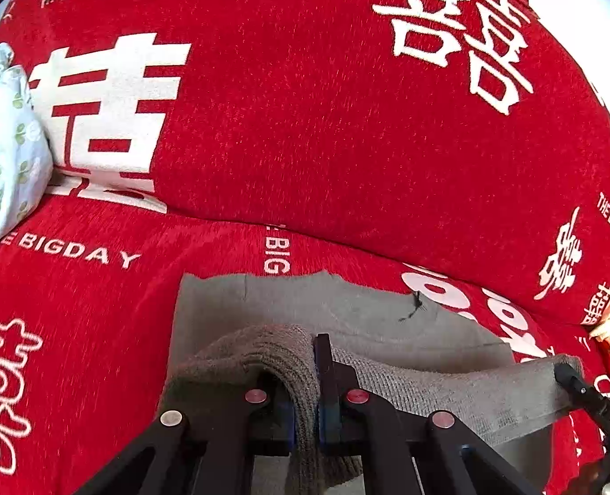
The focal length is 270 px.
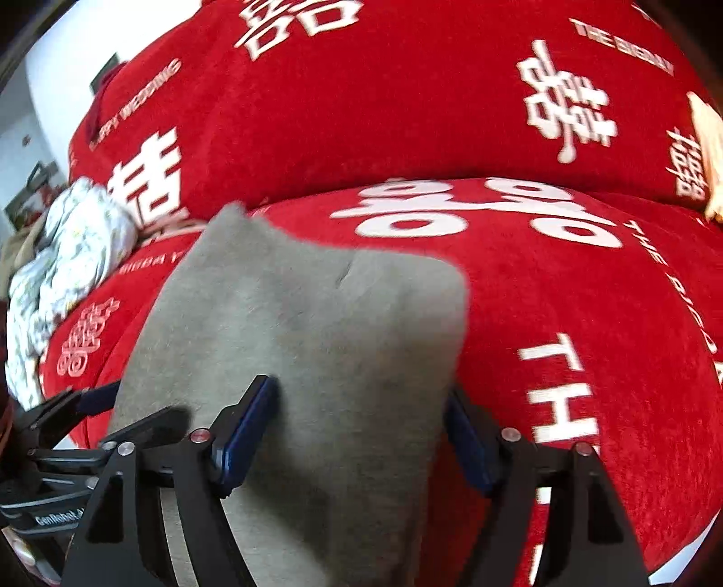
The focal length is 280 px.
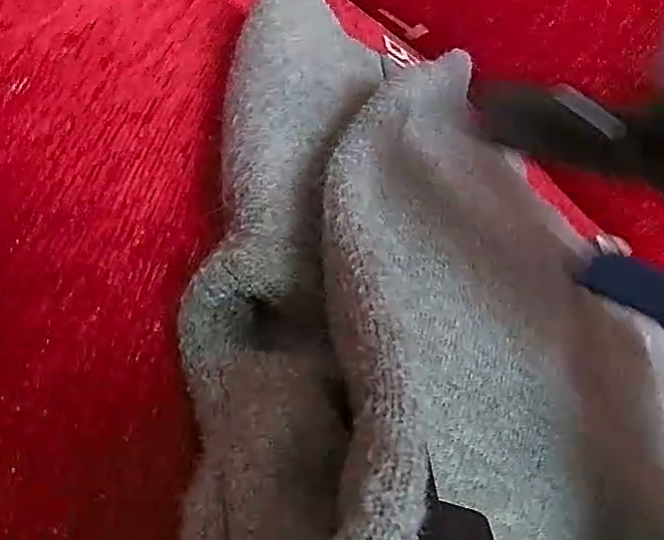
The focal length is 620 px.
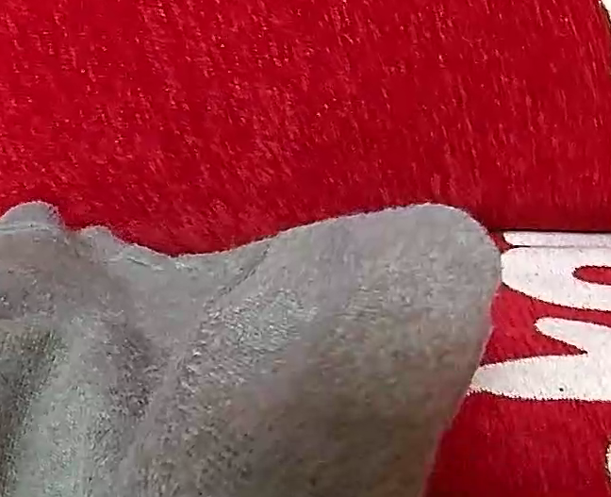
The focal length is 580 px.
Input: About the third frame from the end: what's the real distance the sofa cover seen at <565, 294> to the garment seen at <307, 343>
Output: 0.190 m
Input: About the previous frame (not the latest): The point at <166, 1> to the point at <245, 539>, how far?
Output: 0.212 m
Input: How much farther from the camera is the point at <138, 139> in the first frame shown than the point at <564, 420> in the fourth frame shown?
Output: 0.101 m
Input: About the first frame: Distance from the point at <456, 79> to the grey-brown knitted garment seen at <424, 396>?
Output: 0.349 m
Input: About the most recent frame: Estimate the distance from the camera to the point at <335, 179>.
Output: 0.309 m
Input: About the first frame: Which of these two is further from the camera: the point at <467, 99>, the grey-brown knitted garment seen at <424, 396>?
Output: the point at <467, 99>
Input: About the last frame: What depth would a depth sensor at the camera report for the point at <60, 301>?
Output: 0.174 m
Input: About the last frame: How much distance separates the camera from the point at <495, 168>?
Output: 0.292 m
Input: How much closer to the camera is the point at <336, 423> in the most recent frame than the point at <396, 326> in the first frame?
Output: 0.211 m
